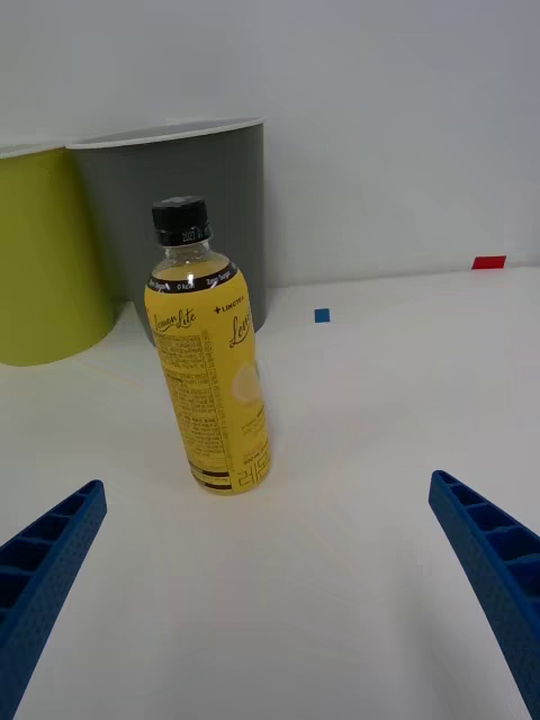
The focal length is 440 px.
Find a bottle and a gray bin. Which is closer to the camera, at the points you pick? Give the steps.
Bottle: at (208, 356), depth ≈ 26.0 cm
Gray bin: at (239, 197), depth ≈ 43.4 cm
Depths: 26.0 < 43.4
Closer to the camera: bottle
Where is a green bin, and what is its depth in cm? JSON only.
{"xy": [46, 259], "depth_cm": 47.1}
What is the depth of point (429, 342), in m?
0.477
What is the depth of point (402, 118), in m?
0.530
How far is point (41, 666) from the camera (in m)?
0.235
